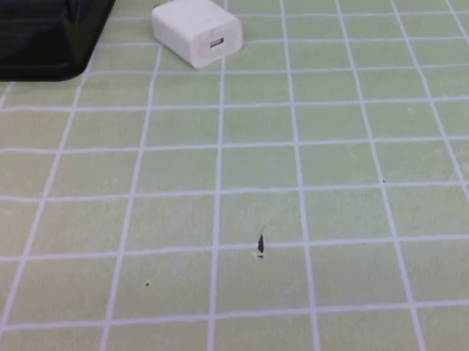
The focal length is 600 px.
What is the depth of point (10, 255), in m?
0.312
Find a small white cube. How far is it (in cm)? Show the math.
Location: (192, 24)
Opposite edges: (165, 4), (230, 53)
Size in the image = sqrt((230 - 165)**2 + (53 - 4)**2) = 81 px
Real size ~ 6.3 cm
Depth = focal length * real size / size in the image = 600 * 6.3 / 81 = 46.7 cm
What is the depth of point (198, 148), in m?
0.379
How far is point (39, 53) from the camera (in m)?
0.415
